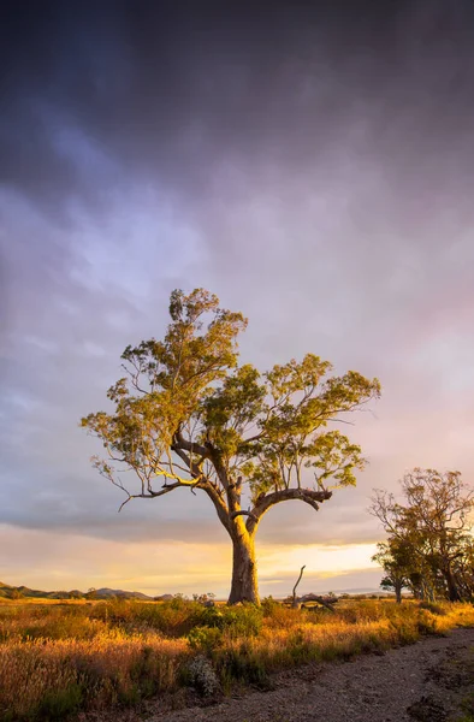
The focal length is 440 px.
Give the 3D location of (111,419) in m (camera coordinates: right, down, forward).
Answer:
(-6.83, 3.17, 24.16)

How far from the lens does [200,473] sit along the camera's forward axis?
25.4 metres

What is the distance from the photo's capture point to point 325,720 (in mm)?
7605

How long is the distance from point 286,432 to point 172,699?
19.3 m

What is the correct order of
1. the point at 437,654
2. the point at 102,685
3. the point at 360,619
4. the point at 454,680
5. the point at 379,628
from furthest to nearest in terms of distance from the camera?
the point at 360,619, the point at 379,628, the point at 437,654, the point at 454,680, the point at 102,685

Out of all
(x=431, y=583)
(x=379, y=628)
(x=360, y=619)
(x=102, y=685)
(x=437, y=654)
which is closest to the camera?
(x=102, y=685)

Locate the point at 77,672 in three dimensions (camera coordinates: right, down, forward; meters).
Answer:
(-3.14, 6.13, 8.76)

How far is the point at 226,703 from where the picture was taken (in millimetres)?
8594

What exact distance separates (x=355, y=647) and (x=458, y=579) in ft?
108

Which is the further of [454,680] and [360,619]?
[360,619]

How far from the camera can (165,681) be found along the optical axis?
29.6ft

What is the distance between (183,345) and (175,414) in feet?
20.1

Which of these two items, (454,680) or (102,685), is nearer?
(102,685)

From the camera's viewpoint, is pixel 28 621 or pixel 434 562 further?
pixel 434 562

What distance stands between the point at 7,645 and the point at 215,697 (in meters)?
5.02

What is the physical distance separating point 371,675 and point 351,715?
3223 millimetres

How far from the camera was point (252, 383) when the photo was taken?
28.0 meters

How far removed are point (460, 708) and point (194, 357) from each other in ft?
76.4

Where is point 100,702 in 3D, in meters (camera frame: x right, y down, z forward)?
(-2.43, 6.07, 7.91)

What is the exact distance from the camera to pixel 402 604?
25781 mm

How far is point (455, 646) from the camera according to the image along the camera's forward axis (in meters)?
14.5

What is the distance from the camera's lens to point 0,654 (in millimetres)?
8867

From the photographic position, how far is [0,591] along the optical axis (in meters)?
42.1
